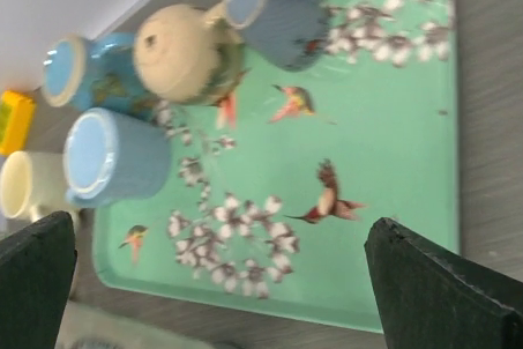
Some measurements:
### In the camera's view, which direction should the gripper travel to get farther from the blue mug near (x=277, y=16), right or left?
Left

### For the blue mug to stay on its side of the gripper but get farther away, must it move right or left in the camera's view?
Right

